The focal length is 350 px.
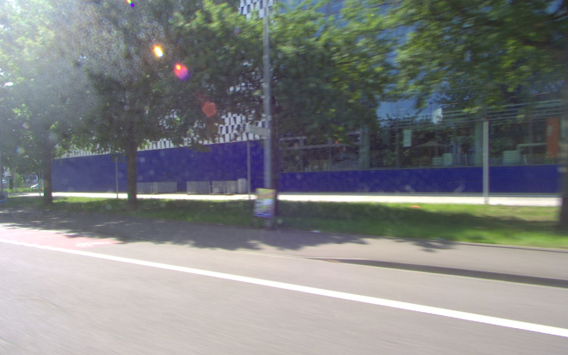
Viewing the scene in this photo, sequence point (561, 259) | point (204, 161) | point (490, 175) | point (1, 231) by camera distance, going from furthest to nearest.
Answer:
1. point (204, 161)
2. point (490, 175)
3. point (1, 231)
4. point (561, 259)

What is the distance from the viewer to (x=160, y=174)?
39.4 meters

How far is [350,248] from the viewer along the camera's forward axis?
8.13m

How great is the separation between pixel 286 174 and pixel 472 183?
14.4 m

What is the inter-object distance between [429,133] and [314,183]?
1567cm

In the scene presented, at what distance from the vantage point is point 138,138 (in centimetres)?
1916

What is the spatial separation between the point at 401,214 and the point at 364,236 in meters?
6.63

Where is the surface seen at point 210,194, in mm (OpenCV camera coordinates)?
(-6665, 1519, 31414)

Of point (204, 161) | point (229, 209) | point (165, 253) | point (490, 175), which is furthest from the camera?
point (204, 161)

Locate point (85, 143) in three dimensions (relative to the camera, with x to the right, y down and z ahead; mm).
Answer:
(-18234, -3040, 31275)

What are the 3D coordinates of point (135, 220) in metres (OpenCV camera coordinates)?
(-6.34, 1.78, 14.61)

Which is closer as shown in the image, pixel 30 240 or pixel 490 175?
pixel 30 240

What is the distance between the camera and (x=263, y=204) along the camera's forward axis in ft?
36.3

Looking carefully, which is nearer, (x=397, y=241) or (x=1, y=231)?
(x=397, y=241)

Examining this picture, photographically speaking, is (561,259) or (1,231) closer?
(561,259)

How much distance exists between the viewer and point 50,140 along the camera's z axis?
83.7 ft

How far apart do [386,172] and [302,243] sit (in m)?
19.3

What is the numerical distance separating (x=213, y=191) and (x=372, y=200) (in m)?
18.8

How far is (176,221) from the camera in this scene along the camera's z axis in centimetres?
1385

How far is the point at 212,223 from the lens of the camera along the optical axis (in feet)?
42.1

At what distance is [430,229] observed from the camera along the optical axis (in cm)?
1060

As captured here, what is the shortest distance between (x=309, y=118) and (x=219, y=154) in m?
24.3

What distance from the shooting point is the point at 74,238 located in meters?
10.7
